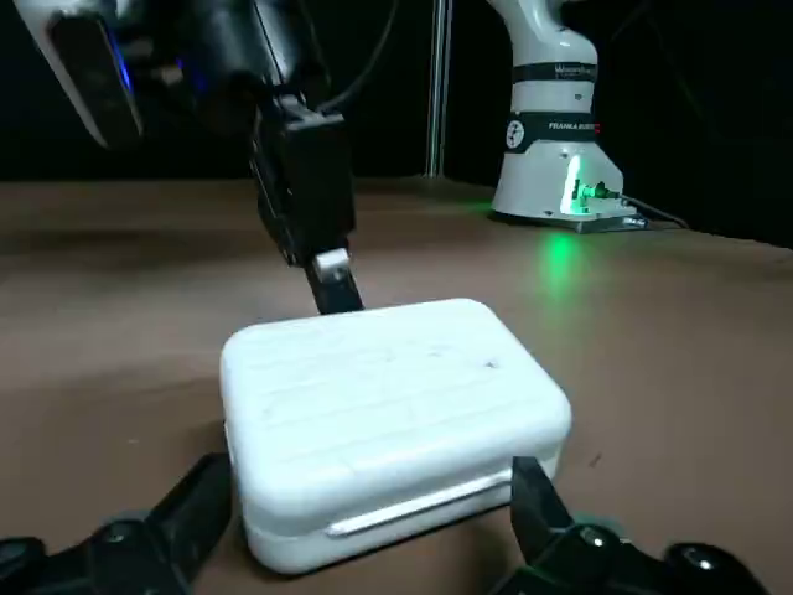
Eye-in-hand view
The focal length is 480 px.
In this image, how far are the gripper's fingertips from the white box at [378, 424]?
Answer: 25 millimetres.
